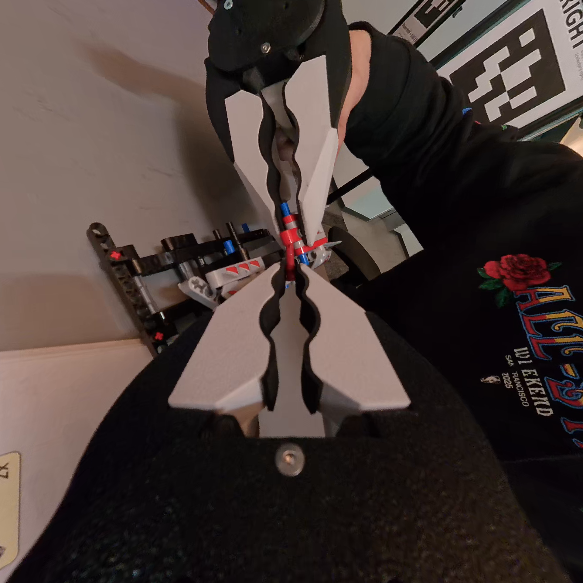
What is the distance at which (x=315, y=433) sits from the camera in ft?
0.77

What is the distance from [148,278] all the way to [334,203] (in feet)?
9.14

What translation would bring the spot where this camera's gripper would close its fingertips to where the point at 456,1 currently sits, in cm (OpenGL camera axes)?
(38.1, 65.6, -41.2)

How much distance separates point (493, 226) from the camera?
29.8 cm

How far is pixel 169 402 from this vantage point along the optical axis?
6.4 cm

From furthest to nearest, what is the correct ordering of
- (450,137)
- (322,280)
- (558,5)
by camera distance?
(558,5) → (450,137) → (322,280)

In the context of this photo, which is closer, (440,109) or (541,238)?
(541,238)

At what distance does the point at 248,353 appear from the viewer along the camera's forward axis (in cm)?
7.9

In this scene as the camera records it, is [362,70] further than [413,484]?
Yes

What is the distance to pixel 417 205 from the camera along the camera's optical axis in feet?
1.23

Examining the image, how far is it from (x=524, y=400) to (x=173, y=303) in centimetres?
32.2

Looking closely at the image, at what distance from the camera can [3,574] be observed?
8.9cm

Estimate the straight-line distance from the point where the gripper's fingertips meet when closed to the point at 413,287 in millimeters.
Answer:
250

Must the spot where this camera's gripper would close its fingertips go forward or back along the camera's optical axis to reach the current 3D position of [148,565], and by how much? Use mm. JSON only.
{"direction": "back", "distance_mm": 115}

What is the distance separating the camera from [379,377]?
0.234ft

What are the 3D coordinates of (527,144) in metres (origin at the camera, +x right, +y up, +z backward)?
(0.296, 0.184, -0.307)

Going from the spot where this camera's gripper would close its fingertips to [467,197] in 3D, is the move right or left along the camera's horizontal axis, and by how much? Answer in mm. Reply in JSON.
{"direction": "right", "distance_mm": 235}

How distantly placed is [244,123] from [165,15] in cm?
25.2

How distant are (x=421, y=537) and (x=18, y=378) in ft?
0.51

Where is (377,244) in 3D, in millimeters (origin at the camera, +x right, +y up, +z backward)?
(1076, 585, -3068)

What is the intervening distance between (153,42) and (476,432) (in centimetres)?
37.6

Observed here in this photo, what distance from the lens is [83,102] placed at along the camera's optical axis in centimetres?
16.8

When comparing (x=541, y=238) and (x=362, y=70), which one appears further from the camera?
(x=541, y=238)

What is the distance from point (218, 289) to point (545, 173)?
1.317 ft

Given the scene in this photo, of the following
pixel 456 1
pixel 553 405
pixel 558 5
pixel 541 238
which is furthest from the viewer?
pixel 456 1

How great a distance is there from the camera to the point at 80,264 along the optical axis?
0.449 feet

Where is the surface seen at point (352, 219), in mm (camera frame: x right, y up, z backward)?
(720, 841, -2877)
